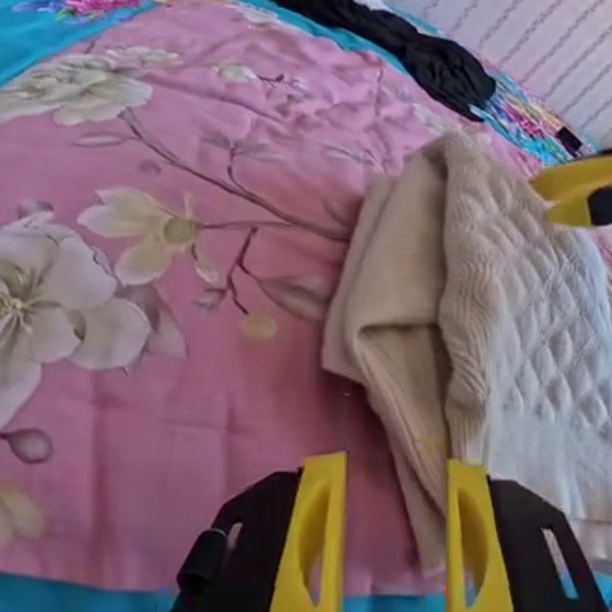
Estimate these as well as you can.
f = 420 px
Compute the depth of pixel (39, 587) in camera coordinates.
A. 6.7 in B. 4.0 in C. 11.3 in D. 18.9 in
A.
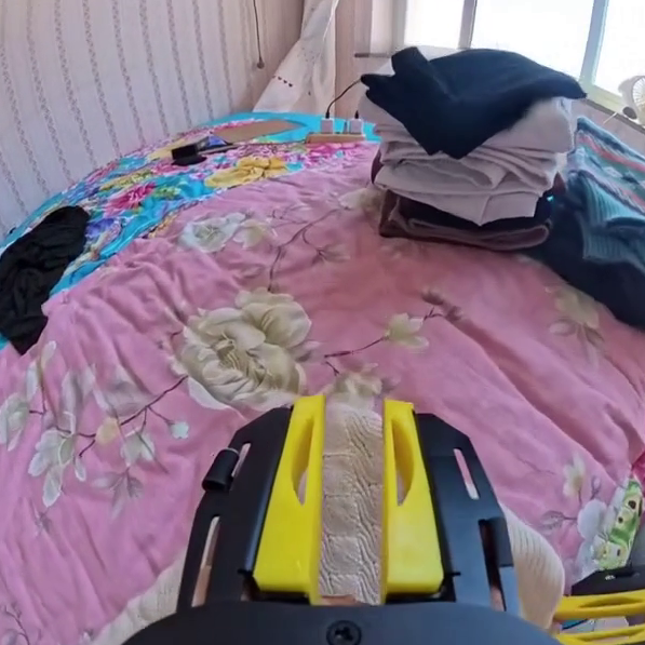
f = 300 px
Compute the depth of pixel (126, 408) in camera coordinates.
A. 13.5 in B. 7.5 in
A.
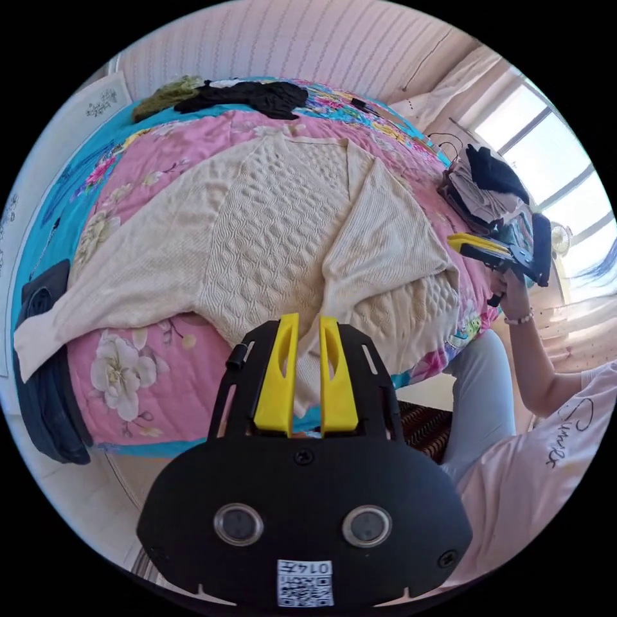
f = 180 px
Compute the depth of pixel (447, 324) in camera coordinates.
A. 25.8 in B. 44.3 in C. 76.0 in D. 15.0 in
D.
